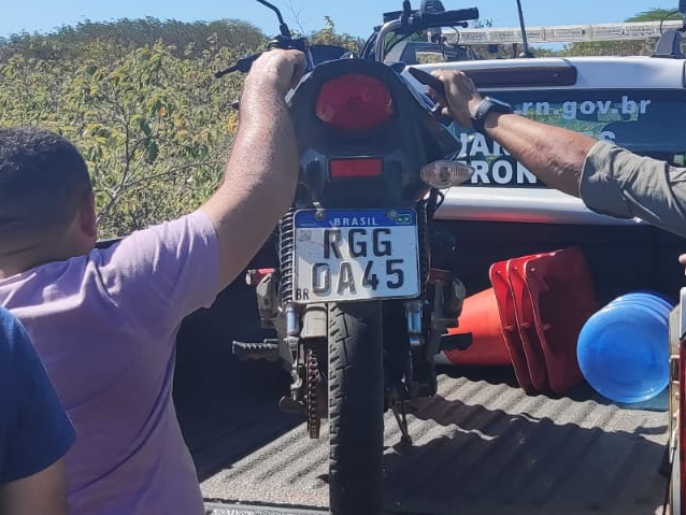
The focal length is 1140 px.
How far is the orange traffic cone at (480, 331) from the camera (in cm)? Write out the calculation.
Edges: (486, 287), (486, 367)
Real size: about 32.5 cm
Size in pixels = 367 - 287 = 80 px
Distance = focal length * real size / size in pixels = 1140 * 32.5 / 80 = 463.1 cm
